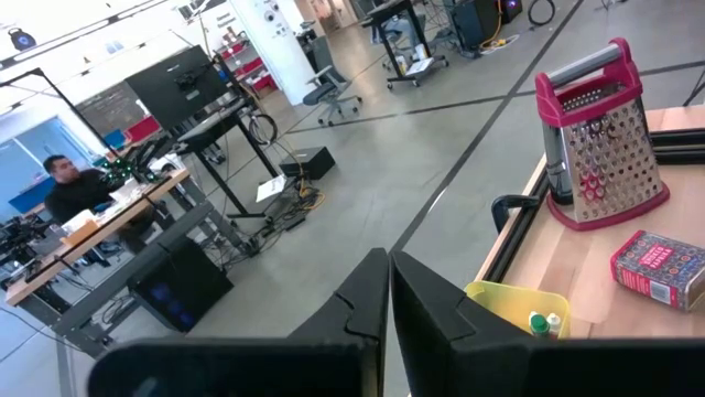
the grater near (x=608, y=188) actual length = 9.6 inches
the grater near (x=608, y=188) depth = 20.1 inches
